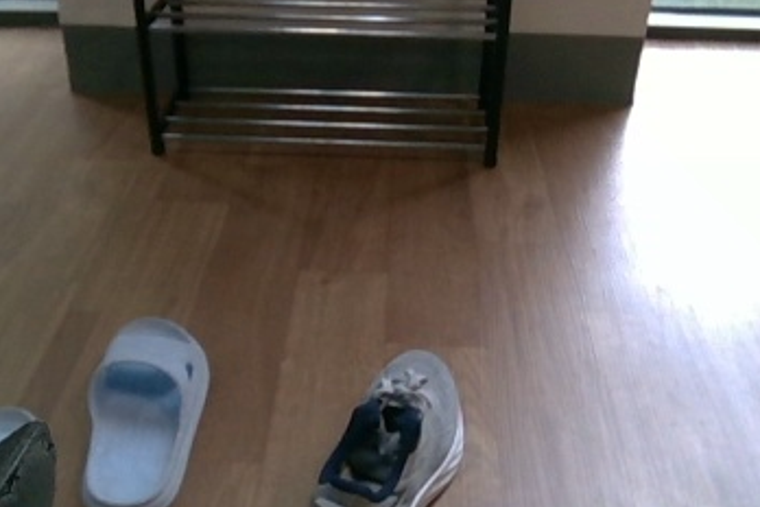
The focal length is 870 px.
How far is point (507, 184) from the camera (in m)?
1.20
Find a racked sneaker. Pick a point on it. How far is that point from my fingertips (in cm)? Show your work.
Where the fingertips would meet: at (414, 455), depth: about 10.0 cm
Racked sneaker: at (396, 457), depth: about 66.5 cm
Ahead = object depth - fingertip depth = 66.5 - 10.0 = 56.5 cm
Right of the fingertips: about 3.1 cm
Down from the fingertips: about 12.9 cm
Total distance = sqrt(ahead^2 + right^2 + down^2) = sqrt(56.5^2 + 3.1^2 + 12.9^2) = 58.0 cm
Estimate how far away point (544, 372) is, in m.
0.86
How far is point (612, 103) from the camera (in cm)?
144.8
